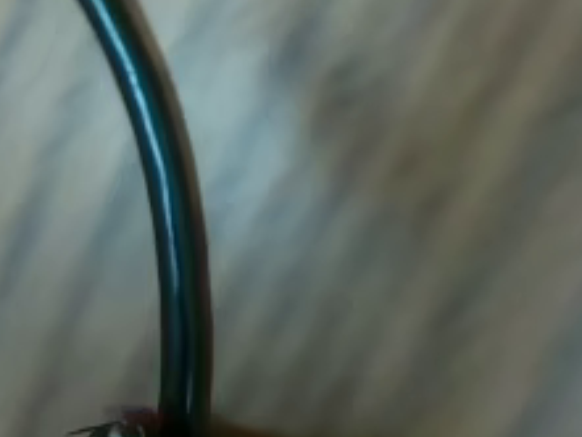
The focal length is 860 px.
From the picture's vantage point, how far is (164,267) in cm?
9.3

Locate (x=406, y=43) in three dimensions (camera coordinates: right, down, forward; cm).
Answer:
(1.2, -1.8, 8.9)

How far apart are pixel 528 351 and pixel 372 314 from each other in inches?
0.62

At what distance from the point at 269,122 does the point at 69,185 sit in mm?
24

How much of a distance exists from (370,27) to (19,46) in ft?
0.127

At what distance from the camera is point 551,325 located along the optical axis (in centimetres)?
9.0

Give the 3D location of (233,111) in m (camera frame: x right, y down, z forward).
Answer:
(-0.006, -0.011, 0.091)

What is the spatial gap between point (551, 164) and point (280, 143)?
0.089 ft

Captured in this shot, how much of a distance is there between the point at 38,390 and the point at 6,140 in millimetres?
29

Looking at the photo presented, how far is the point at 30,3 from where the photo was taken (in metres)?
0.092

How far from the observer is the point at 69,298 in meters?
0.095

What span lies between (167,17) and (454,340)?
45 millimetres

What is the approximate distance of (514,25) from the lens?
8.8 cm

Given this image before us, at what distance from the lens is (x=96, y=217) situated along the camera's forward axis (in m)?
0.094

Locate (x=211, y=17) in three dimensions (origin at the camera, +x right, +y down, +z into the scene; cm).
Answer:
(-0.9, -2.2, 9.0)

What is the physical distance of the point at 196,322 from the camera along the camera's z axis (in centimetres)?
9.3

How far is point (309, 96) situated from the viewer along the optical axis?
0.090 metres

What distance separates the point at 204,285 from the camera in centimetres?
9.4
